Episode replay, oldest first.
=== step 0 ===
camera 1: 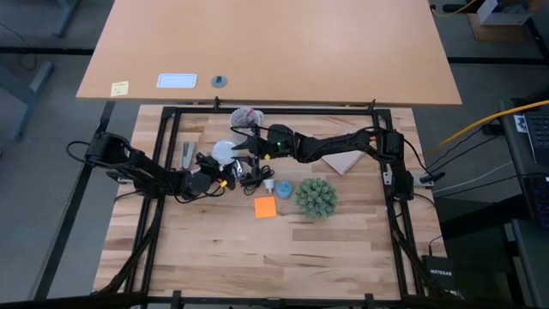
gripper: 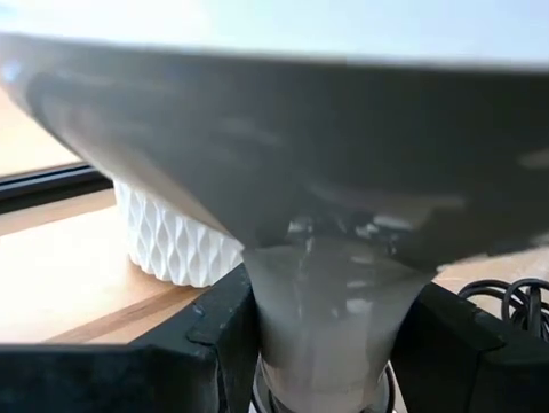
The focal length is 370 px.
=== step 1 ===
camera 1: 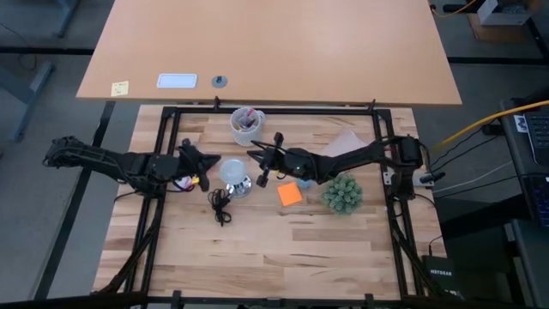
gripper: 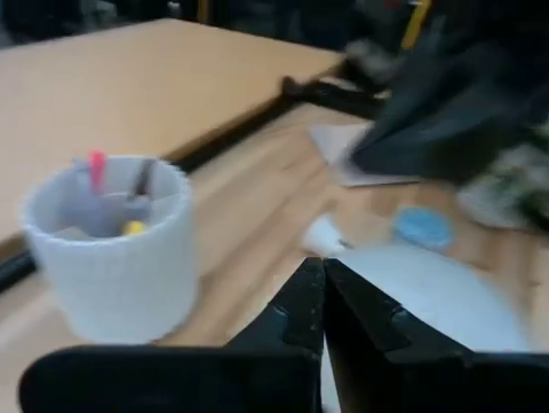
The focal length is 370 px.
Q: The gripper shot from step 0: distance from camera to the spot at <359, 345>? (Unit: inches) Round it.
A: 3 inches
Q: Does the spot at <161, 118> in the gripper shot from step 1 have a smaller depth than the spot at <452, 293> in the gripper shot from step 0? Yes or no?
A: no
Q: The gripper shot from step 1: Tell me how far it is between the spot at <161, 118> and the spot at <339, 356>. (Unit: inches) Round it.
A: 27 inches
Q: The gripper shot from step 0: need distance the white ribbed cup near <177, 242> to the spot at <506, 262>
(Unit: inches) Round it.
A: 10 inches
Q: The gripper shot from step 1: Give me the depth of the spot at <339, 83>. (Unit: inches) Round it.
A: 33 inches
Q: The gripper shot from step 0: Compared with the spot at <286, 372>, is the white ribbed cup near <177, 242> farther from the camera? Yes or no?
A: yes
